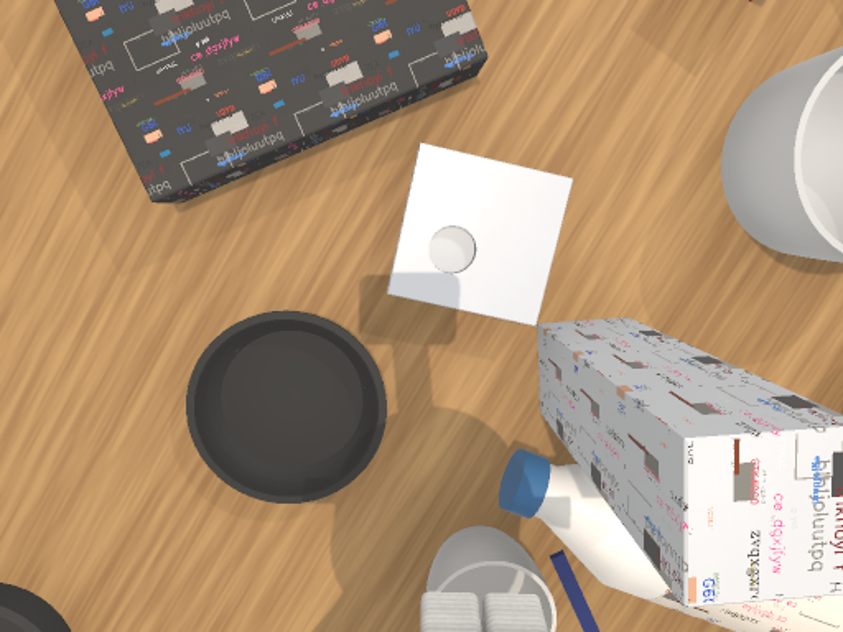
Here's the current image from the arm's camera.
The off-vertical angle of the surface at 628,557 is 61 deg.
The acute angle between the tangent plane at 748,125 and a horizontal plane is 89 deg.
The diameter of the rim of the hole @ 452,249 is 2.2 centimetres.
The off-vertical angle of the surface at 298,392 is 90 deg.
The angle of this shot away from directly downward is 9 deg.
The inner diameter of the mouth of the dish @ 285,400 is 8.9 centimetres.
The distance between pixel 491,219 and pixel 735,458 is 16.6 centimetres.
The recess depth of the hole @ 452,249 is 0.7 centimetres.
